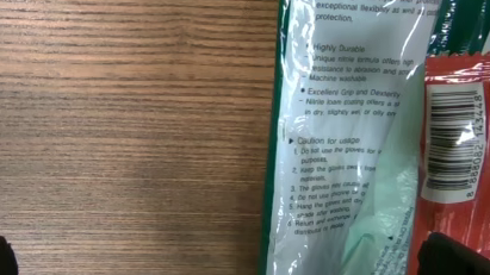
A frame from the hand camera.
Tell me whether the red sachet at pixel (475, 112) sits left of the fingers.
No

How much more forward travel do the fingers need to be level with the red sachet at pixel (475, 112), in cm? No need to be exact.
2

